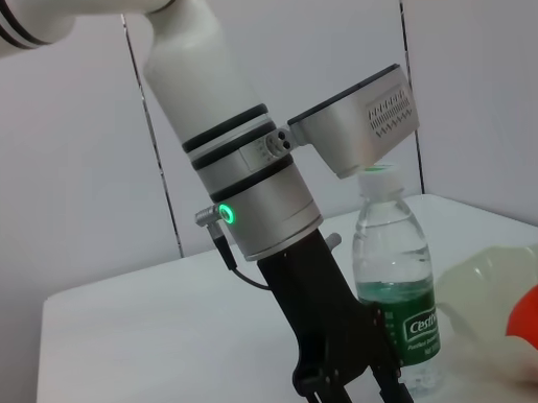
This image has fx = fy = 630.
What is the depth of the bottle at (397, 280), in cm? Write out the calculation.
Actual size: about 5.6 cm
Edges: (357, 285), (432, 277)
Apparent size = sqrt((432 - 357)^2 + (285 - 277)^2) = 75 px
Depth = focal length * actual size / apparent size = 630 * 5.6 / 75 = 47.0 cm
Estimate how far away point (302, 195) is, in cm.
39.3
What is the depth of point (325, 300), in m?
0.393
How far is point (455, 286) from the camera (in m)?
0.560
